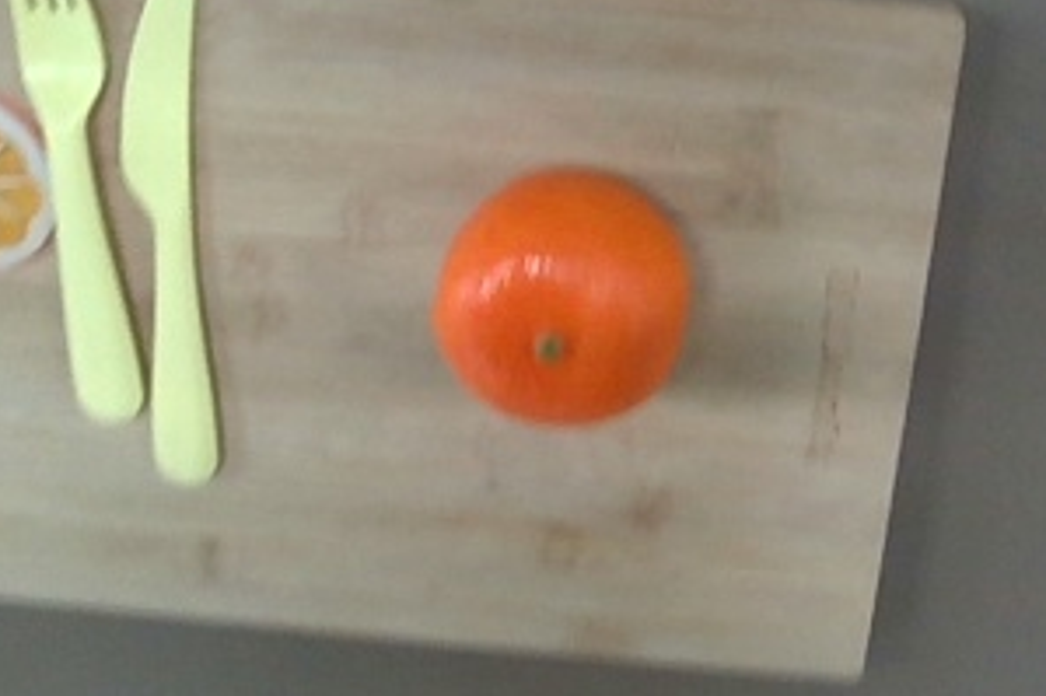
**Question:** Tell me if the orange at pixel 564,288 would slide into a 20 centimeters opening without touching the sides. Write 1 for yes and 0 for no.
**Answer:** 1

